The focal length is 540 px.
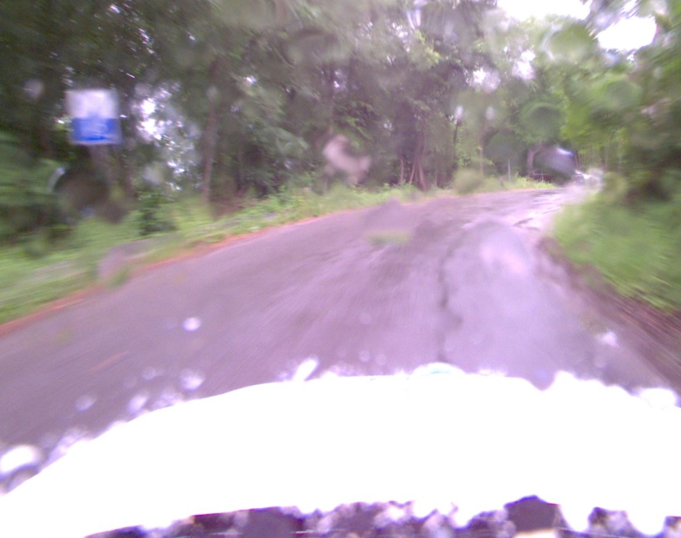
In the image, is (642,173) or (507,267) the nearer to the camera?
(507,267)

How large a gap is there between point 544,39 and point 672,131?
3096mm

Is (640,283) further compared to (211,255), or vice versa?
(211,255)

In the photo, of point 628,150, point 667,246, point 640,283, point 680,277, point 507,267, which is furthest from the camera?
point 628,150

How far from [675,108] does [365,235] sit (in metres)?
7.11

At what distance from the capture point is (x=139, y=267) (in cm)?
912

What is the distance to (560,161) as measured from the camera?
70507mm

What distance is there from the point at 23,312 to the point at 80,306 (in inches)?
21.7

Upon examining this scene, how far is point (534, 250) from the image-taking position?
10.3 metres

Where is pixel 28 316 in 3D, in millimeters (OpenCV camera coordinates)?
(-3375, 452, 6643)

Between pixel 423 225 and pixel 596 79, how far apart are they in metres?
6.97

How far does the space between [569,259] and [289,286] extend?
4.63m

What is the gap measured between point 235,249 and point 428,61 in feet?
69.8

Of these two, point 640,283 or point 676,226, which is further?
point 676,226

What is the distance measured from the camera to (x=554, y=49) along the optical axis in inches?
373

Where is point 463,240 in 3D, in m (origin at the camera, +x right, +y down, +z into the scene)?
(2.74, -0.60, 11.67)

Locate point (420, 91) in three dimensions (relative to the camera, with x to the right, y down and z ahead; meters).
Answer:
(6.25, -13.31, 39.61)

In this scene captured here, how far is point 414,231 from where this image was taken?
45.8 ft

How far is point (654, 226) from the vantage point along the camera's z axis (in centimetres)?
767

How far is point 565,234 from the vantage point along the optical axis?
31.4 ft

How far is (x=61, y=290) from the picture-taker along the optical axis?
24.5ft

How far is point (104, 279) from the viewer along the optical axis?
7978mm

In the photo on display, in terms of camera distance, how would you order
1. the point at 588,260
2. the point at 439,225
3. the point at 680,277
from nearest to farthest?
the point at 680,277 < the point at 588,260 < the point at 439,225
